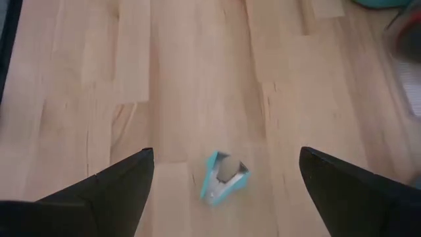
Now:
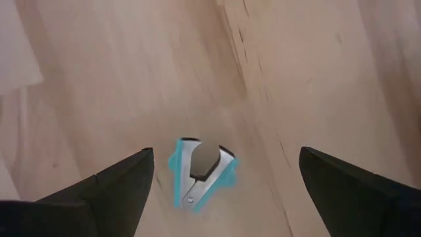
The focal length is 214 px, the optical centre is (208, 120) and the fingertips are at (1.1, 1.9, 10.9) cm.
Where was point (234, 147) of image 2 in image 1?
[250, 166]
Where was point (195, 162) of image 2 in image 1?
[221, 169]
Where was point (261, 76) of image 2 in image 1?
[277, 129]
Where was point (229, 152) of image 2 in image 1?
[245, 167]
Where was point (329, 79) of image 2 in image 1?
[324, 140]
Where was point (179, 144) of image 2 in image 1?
[216, 152]
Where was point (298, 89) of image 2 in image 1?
[301, 141]
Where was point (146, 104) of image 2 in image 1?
[201, 129]
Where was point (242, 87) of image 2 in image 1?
[263, 132]
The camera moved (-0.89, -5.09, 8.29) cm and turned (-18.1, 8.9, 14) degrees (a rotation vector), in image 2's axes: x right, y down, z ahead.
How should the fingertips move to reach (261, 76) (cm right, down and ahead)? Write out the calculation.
Match in image 1: (277, 129)
Lens distortion: small
Corrected for the turn = (277, 129) rotated by (18.1, -8.9, -14) degrees = (236, 48)
Disparity in y = 48 - 76 = -28 px
Pixels from centre = 48 - 120 = -72 px
Depth = (focal length · move down - pixels from centre · move ahead) / disparity = (214 · (-5.09) - (-72) · 8.29) / (-28) = (-1089.26 - (-596.88)) / (-28) = -492.38 / (-28) = 17.6 cm
Right of the camera = (x - centre x) · depth / focal length = (261 - 208) · 17.6 / 214 = 4.4 cm
Down from the camera = (y - centre y) · depth / focal length = (76 - 120) · 17.6 / 214 = -3.6 cm
Offset = (right, down, depth) - fingertips = (4.4, -3.6, 17.6) - (1.1, 1.9, 10.9) = (3.3, -5.5, 6.7) cm
Between the fingers? no
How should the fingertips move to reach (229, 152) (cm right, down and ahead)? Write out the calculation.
Match in image 1: (245, 167)
Lens distortion: small
Corrected for the turn = (245, 167) rotated by (18.1, -8.9, -14) degrees = (213, 93)
Disparity in y = 93 - 152 = -59 px
Pixels from centre = 93 - 120 = -27 px
Depth = (focal length · move down - pixels from centre · move ahead) / disparity = (214 · (-5.09) - (-27) · 8.29) / (-59) = (-1089.26 - (-223.83)) / (-59) = -865.43 / (-59) = 14.7 cm
Right of the camera = (x - centre x) · depth / focal length = (229 - 208) · 14.7 / 214 = 1.4 cm
Down from the camera = (y - centre y) · depth / focal length = (152 - 120) · 14.7 / 214 = 2.2 cm
Offset = (right, down, depth) - fingertips = (1.4, 2.2, 14.7) - (1.1, 1.9, 10.9) = (0.3, 0.3, 3.8) cm
Between the fingers? no
